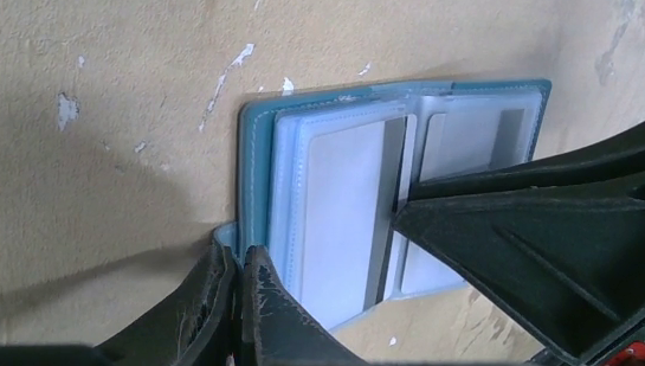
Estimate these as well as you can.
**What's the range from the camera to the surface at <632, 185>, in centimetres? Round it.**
17 cm.

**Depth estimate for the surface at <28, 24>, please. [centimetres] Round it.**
11 cm.

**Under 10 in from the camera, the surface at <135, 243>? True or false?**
True.

